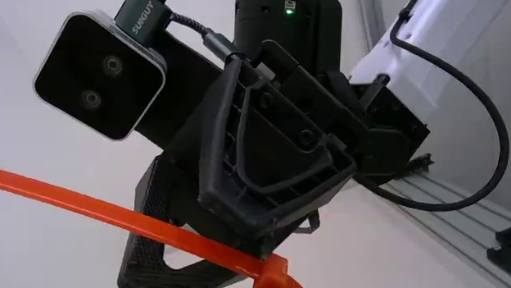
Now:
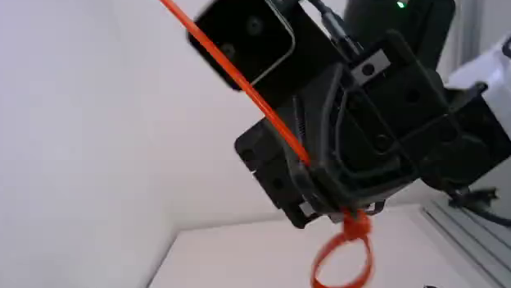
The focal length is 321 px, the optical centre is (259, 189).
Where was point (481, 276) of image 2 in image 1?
[432, 238]
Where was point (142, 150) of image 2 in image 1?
[86, 191]
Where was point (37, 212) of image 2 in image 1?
out of view
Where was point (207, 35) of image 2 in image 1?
moved
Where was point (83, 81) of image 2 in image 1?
[3, 135]
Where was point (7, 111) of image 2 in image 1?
out of view
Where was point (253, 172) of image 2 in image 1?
moved
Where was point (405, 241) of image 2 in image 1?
[361, 221]
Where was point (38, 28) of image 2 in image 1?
out of view
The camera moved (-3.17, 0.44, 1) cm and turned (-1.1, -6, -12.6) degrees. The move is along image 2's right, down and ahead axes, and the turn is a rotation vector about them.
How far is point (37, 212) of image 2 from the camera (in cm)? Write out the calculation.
In image 1: out of view, so can't triangulate
Depth ~ 44.9 cm
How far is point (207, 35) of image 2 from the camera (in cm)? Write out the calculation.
In image 1: it moved, so can't triangulate
Depth ~ 15.5 cm
